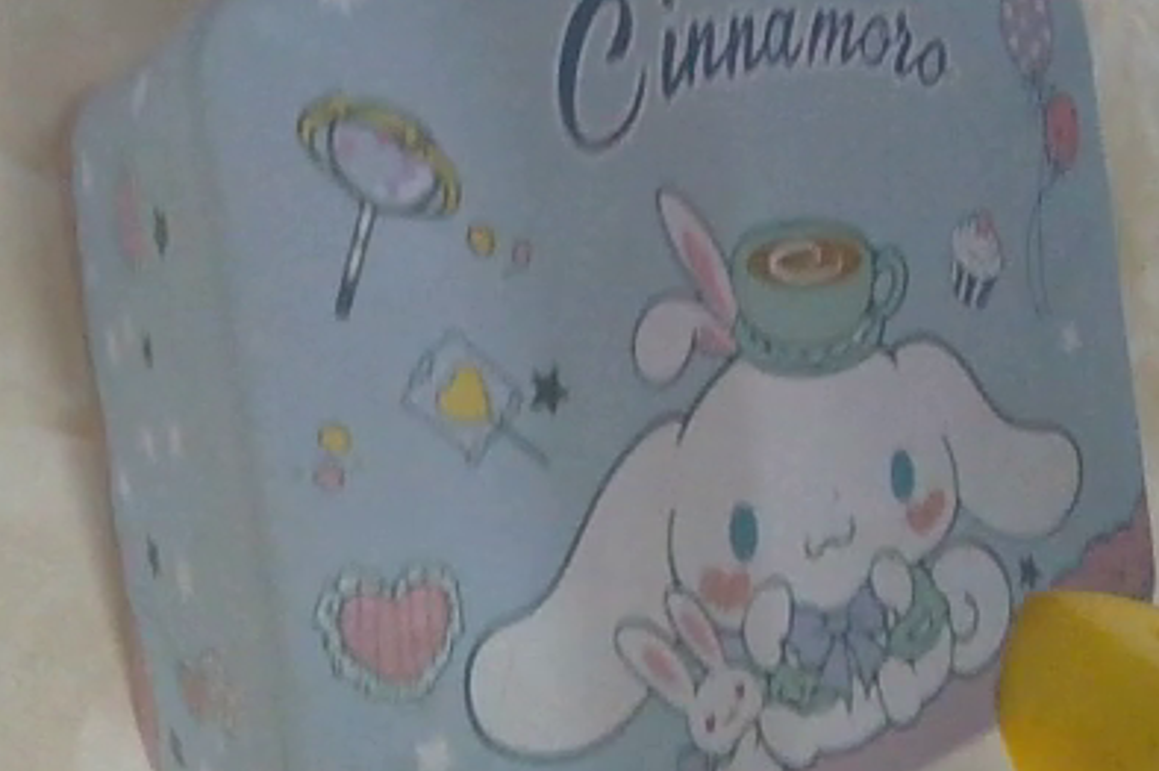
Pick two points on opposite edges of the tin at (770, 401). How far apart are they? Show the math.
True span ≈ 18.2 cm
Edges: (110, 483), (1129, 358)
Span in the image = √((1129 - 110)² + (483 - 358)²) = 1027 px
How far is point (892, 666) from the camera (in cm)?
17.7
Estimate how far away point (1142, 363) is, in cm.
34.9
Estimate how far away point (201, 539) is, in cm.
14.6
